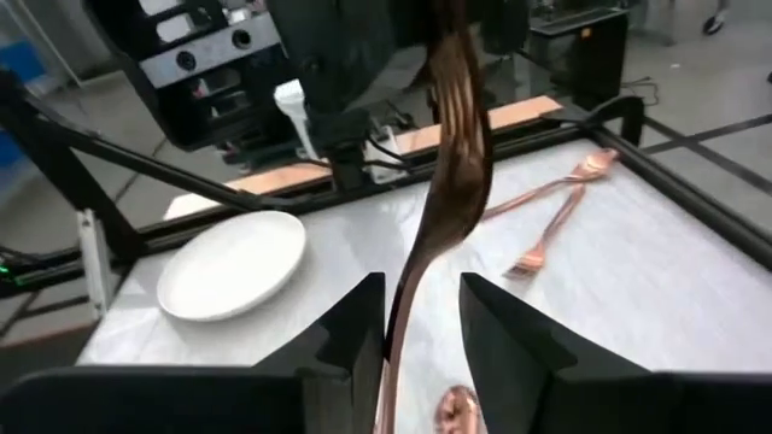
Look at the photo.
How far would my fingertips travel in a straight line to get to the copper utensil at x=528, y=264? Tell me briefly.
About 0.334m from the copper utensil at x=528, y=264.
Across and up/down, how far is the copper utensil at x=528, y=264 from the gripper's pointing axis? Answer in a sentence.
Shift 0.139m right and 0.134m down.
